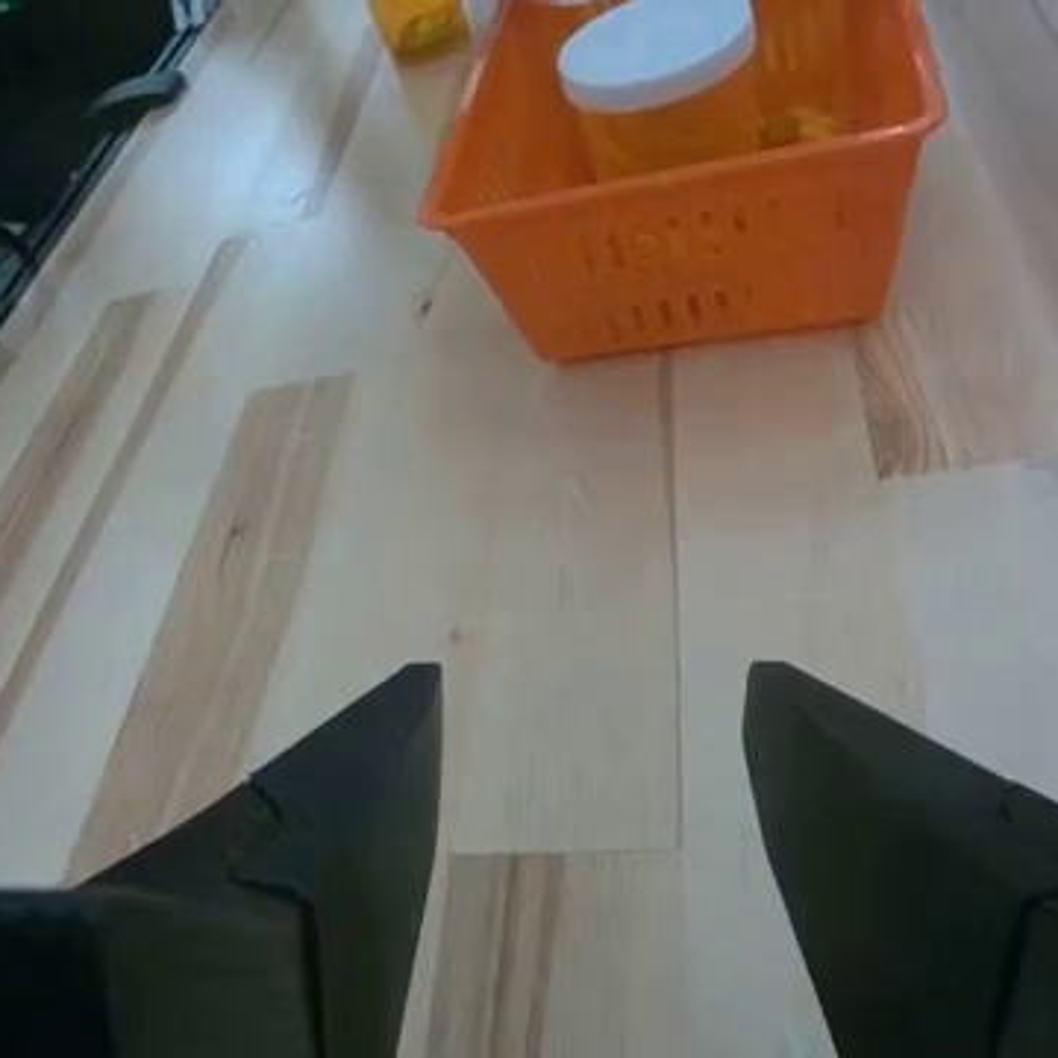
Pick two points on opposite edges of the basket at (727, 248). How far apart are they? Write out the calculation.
True size ≈ 11.1 cm
Edge pixels: (433, 183), (912, 177)
Size in the image = √((912 - 433)² + (183 - 177)²) = 479 px
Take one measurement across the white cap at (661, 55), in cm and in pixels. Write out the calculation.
True size ≈ 4.4 cm
Edge pixels: (559, 55), (750, 55)
Size in the image = 750 - 559 = 191 px
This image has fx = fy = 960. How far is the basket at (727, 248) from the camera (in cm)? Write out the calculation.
Depth = focal length · true size / size in the image = 960 · 11.1 / 479 = 22.2 cm
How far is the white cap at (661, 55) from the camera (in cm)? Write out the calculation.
Depth = focal length · true size / size in the image = 960 · 4.4 / 191 = 22.1 cm
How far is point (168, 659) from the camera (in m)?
0.239
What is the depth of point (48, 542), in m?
0.287
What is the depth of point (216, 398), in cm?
30.9
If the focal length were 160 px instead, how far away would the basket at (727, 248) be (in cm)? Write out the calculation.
Depth = focal length · true size / size in the image = 160 · 11.1 / 479 = 3.7 cm
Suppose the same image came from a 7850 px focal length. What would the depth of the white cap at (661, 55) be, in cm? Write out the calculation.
Depth = focal length · true size / size in the image = 7850 · 4.4 / 191 = 180.8 cm
